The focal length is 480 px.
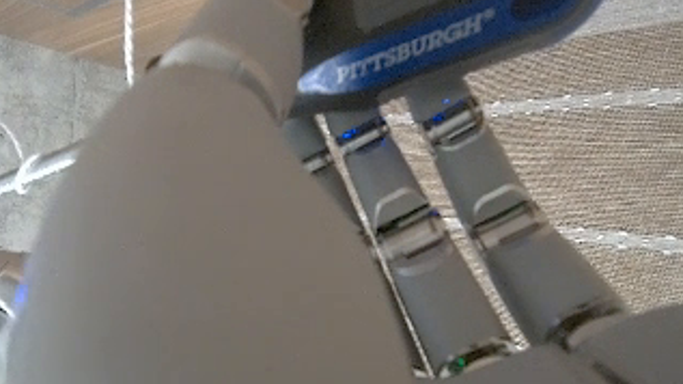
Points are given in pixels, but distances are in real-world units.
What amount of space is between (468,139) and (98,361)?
3.95 inches

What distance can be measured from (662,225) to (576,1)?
14.72 inches

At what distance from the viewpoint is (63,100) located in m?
0.82

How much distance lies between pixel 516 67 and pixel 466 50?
1.365ft

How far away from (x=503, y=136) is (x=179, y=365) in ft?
1.63

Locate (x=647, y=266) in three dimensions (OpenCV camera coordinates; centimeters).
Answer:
(23.6, 5.8, 42.8)

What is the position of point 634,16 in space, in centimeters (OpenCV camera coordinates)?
(22.6, -12.4, 45.7)

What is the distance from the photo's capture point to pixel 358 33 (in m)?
0.11

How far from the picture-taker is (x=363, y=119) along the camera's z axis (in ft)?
0.43

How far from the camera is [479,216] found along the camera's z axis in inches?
4.55

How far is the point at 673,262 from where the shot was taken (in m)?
0.42

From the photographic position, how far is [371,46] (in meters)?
0.11

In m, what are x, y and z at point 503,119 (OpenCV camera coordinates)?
(0.147, -0.059, 0.509)

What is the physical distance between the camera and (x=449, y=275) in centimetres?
11.3

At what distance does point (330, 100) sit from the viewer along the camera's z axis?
122 millimetres

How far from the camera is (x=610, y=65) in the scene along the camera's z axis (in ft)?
1.52
